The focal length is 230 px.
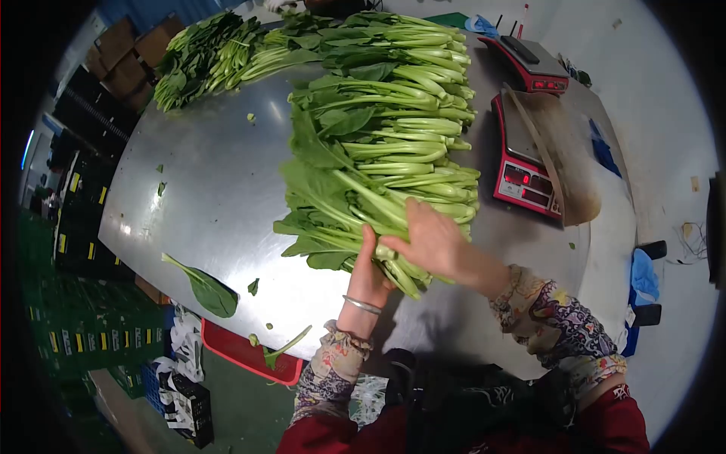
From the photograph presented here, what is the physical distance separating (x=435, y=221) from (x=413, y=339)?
0.901 ft

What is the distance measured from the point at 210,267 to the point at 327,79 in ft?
1.69

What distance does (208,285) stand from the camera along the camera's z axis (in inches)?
18.43

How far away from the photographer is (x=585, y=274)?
0.42m

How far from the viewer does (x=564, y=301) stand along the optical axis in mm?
189

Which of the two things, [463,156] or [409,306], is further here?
[463,156]

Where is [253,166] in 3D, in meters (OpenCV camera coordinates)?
(-0.310, -0.170, 0.546)

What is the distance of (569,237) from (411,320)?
1.634 ft

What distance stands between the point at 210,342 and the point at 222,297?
758 mm

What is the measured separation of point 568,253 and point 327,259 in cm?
63.8

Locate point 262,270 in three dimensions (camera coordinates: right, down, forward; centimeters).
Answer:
(-24.1, 8.9, 47.8)

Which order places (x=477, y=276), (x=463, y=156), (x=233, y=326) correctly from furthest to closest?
(x=463, y=156) > (x=233, y=326) > (x=477, y=276)

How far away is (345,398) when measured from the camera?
0.946ft

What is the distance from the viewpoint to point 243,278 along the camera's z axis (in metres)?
0.47

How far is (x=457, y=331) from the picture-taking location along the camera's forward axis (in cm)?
47.6

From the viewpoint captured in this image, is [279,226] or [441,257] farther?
[279,226]

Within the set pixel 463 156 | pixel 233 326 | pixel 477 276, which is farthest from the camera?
pixel 463 156

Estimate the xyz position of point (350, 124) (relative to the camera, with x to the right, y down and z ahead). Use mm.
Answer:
(-31, -167, 340)

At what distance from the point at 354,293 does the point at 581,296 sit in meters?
0.57

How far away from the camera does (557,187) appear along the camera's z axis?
33.3cm

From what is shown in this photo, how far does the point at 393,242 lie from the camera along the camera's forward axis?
0.32 metres

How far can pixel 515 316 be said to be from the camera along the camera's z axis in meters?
0.21
